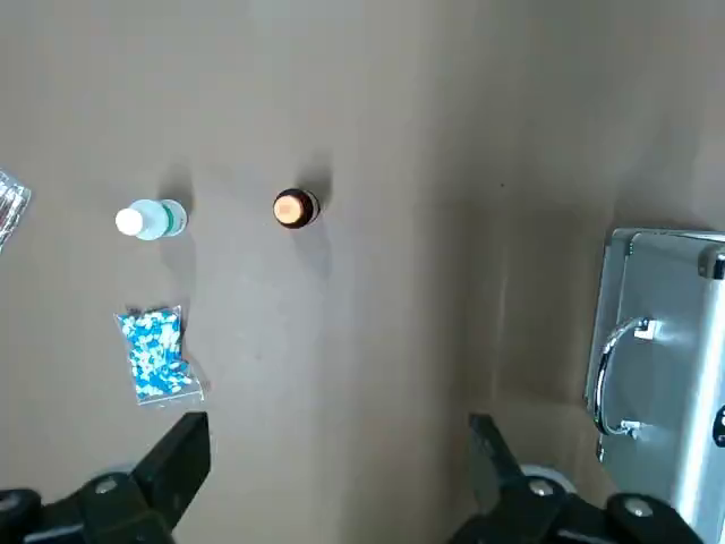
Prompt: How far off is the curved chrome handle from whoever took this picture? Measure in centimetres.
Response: It's roughly 38.5 cm from the lens.

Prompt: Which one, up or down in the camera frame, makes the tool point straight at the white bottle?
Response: It has to go up to point at the white bottle.

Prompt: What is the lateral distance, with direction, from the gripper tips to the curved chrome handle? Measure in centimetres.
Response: Maybe 24.8 cm right.

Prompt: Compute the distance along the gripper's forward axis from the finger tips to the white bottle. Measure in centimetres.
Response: Something like 32.7 cm.

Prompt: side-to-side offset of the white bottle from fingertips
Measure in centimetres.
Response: 23.3 cm left, more or less.

